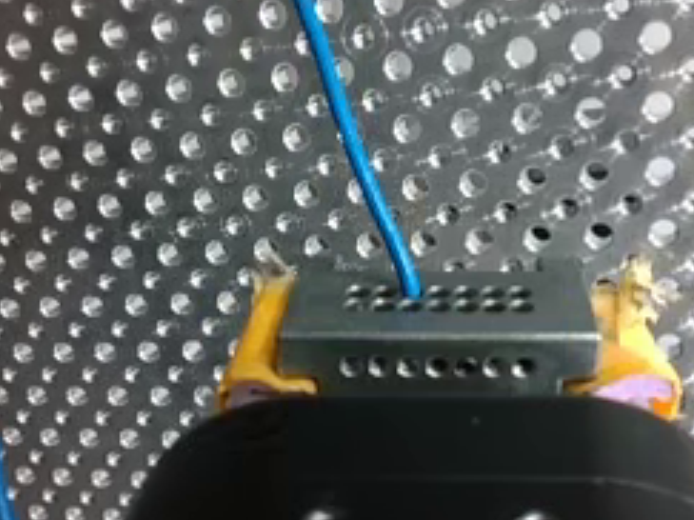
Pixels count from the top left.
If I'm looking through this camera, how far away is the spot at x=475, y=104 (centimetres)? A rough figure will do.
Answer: 27
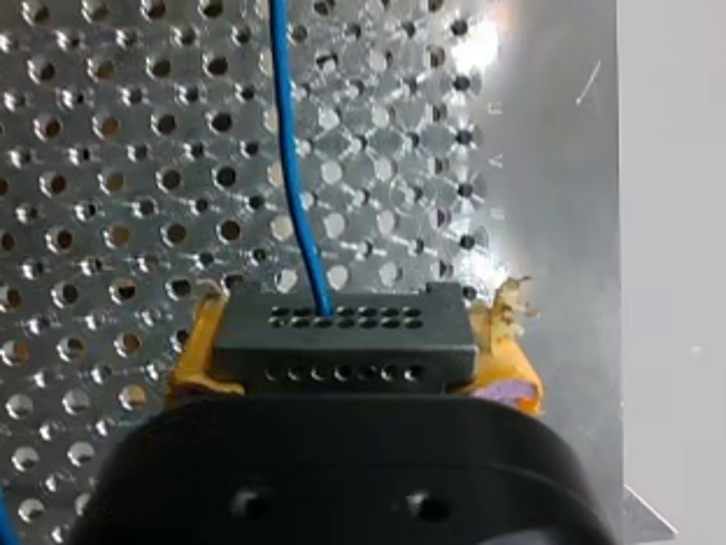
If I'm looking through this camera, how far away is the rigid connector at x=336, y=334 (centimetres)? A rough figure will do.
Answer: 12
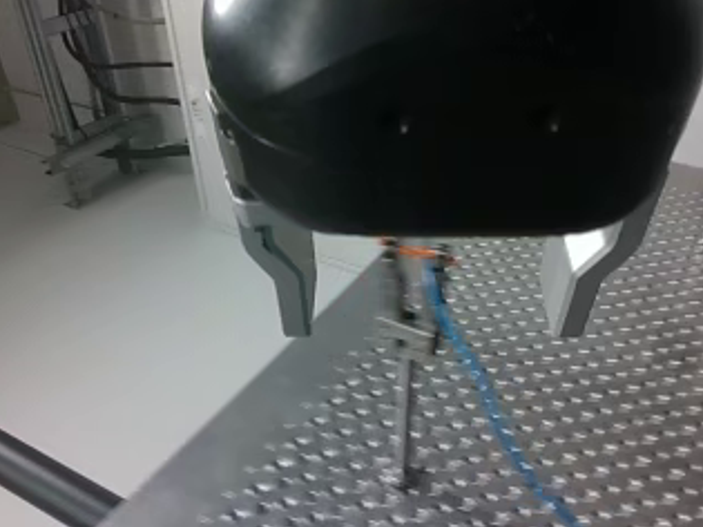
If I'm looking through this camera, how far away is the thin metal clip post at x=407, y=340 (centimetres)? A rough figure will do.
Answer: 33
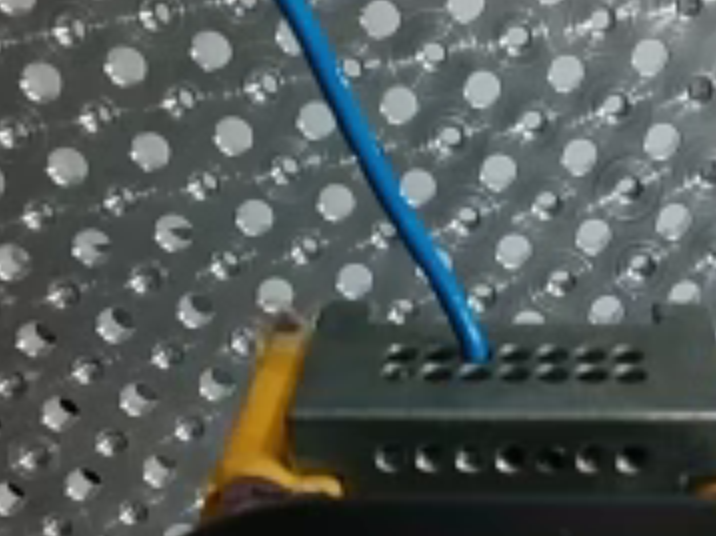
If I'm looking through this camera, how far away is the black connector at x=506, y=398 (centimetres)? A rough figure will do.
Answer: 12
